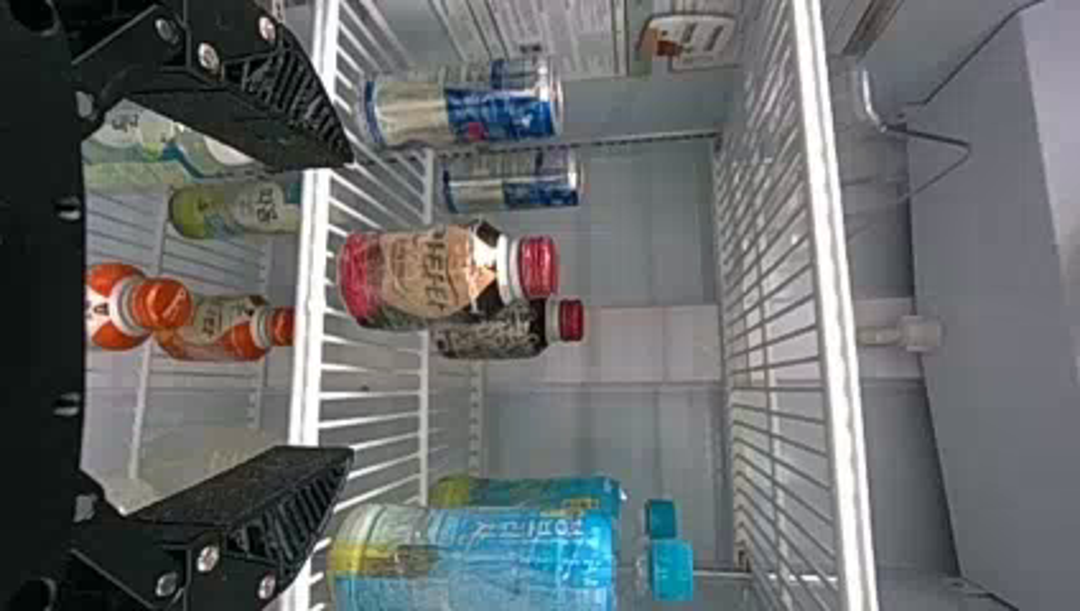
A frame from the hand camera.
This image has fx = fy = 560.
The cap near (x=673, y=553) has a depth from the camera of 30.7 centimetres.
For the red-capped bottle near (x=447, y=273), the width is 5.4 centimetres.
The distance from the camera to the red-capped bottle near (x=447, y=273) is 31.7 centimetres.
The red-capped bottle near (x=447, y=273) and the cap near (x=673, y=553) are 20.3 centimetres apart.
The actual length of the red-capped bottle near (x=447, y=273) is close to 12.9 centimetres.
